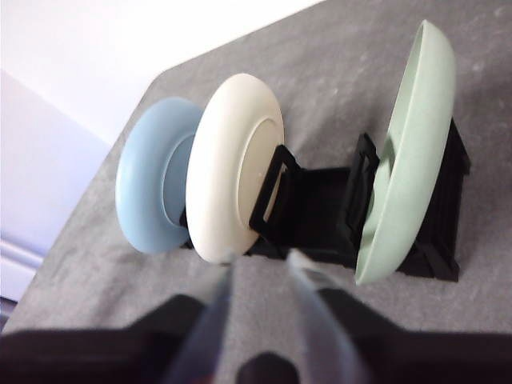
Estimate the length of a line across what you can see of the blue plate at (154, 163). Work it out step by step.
Actual size ~ 17.6 cm
Opposite edges: (147, 252), (164, 99)
Size in the image = sqrt((164 - 147)**2 + (252 - 99)**2) = 154 px
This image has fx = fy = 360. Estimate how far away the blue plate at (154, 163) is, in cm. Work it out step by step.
Distance = focal length * actual size / size in the image = 360 * 17.6 / 154 = 41.1 cm
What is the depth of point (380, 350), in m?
0.06
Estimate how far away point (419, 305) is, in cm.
30.6
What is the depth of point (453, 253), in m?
0.30
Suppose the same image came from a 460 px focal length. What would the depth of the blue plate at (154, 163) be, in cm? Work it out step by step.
Distance = focal length * actual size / size in the image = 460 * 17.6 / 154 = 52.6 cm
